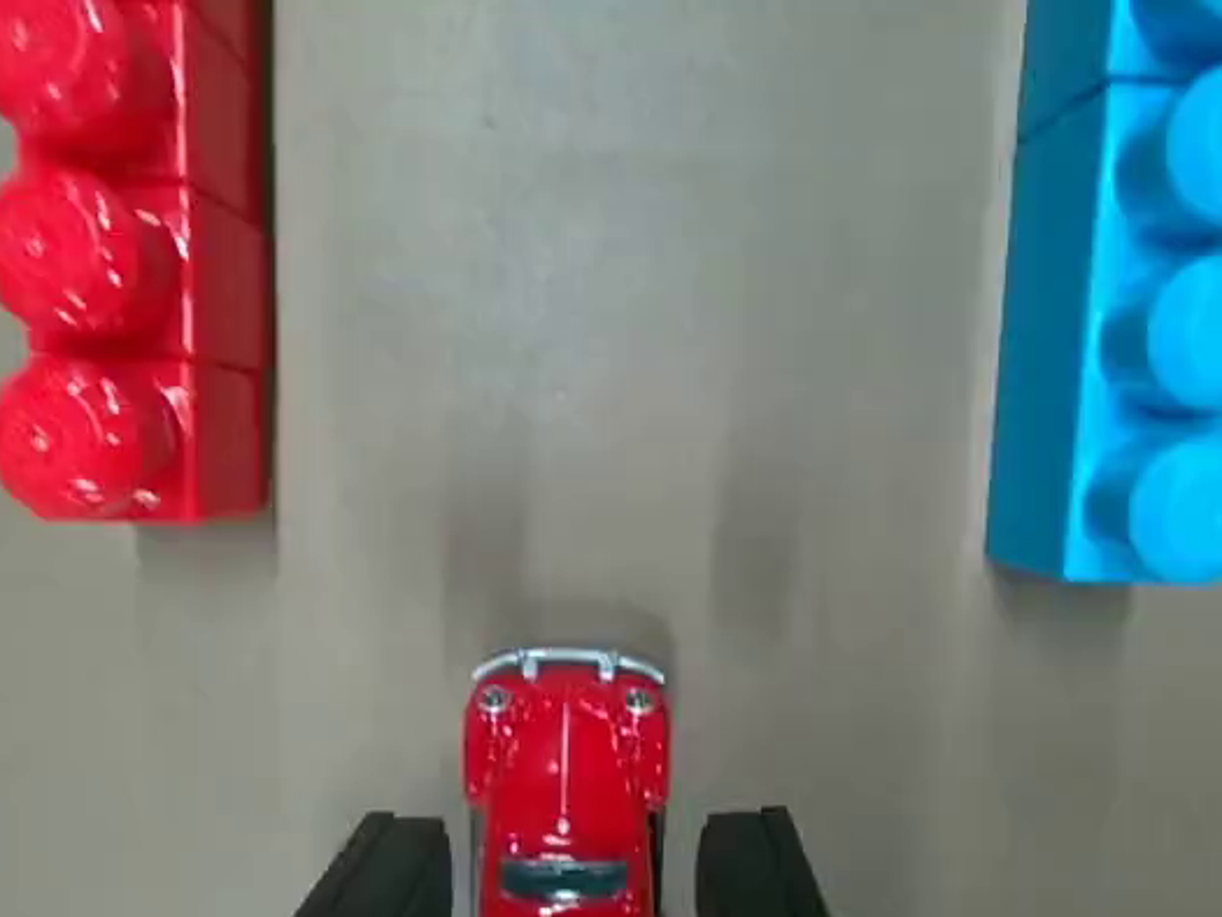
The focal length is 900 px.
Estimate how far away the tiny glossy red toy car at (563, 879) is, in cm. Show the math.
True span: about 3.5 cm
Edge pixels: (471, 879), (659, 879)
Apparent span = 659 - 471 = 188 px
Distance = focal length * true span / apparent span = 900 * 3.5 / 188 = 16.8 cm
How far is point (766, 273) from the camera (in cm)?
20.7
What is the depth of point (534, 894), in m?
0.157
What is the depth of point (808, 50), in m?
0.202
